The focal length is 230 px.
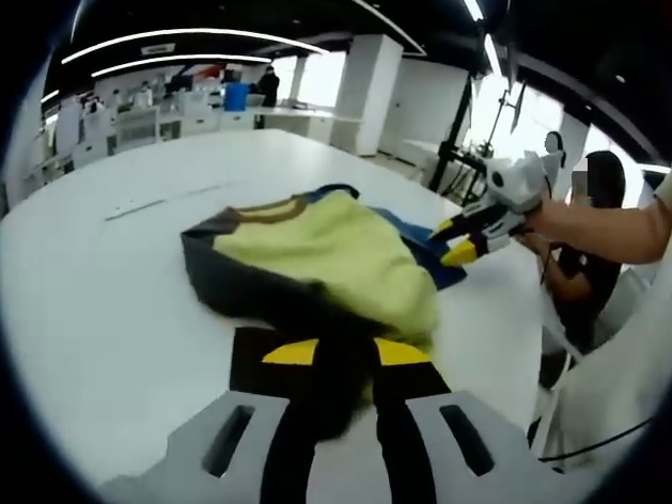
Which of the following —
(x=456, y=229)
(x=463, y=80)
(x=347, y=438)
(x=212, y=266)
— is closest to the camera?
(x=347, y=438)

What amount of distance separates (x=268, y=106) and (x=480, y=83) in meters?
3.80

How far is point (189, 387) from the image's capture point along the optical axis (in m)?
0.11

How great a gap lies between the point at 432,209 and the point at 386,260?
0.34 metres

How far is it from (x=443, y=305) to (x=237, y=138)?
32.66 inches

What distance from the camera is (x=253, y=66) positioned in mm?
4297

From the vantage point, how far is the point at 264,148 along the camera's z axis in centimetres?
61.9

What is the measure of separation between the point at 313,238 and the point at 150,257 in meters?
0.20

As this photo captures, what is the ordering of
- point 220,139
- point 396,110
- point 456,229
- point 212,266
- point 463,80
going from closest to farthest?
1. point 212,266
2. point 456,229
3. point 220,139
4. point 463,80
5. point 396,110

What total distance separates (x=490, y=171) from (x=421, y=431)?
1.008 ft

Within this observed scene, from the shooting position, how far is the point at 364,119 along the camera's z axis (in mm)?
3453

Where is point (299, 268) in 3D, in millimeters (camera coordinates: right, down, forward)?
(-33, 15, 206)

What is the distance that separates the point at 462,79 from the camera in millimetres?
2775

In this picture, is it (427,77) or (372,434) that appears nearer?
(372,434)

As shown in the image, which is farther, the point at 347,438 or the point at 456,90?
the point at 456,90

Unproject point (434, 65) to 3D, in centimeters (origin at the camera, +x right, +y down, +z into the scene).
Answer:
(184.2, -358.5, 294.6)

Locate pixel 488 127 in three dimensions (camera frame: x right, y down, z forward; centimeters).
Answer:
(269.9, -222.1, 291.4)

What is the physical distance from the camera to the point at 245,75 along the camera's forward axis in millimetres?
4276

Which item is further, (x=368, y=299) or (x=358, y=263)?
(x=358, y=263)

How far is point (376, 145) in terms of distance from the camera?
407.7 centimetres

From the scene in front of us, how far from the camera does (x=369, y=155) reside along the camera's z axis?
4.11m

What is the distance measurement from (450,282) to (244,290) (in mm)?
241

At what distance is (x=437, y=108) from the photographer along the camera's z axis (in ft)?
10.95
